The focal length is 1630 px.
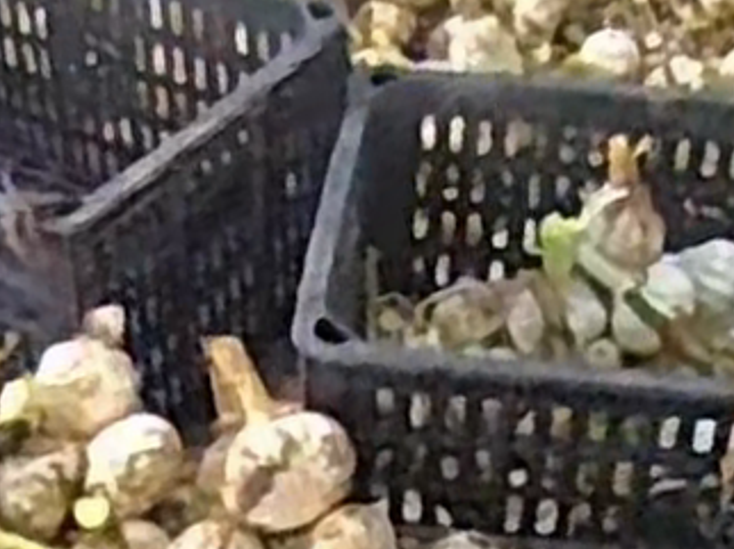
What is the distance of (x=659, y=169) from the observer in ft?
3.166

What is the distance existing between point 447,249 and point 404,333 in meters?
0.072

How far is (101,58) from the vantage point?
43.09 inches

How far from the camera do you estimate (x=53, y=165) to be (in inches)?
46.29

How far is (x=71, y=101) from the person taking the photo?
3.736 ft

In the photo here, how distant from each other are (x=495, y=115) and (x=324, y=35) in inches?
4.35

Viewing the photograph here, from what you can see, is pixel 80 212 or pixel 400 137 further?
pixel 400 137

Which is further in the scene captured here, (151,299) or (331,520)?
(151,299)

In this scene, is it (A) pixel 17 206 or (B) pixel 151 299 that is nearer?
(A) pixel 17 206

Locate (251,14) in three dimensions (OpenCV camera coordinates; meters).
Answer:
(-0.070, -0.158, 0.995)

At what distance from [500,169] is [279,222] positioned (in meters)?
0.138

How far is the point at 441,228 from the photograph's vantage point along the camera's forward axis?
1011 millimetres

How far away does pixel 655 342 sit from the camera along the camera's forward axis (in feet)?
3.134

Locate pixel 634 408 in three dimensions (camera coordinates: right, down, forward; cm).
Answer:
(12.6, 6.3, 76.9)

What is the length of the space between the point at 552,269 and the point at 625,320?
0.175 feet

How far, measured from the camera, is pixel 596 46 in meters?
1.212

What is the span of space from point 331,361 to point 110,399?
127 mm

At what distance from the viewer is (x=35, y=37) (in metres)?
1.113

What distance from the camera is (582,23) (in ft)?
4.098

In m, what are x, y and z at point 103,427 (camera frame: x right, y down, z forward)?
(-0.135, 0.078, 0.828)

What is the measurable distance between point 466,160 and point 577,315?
0.379 ft
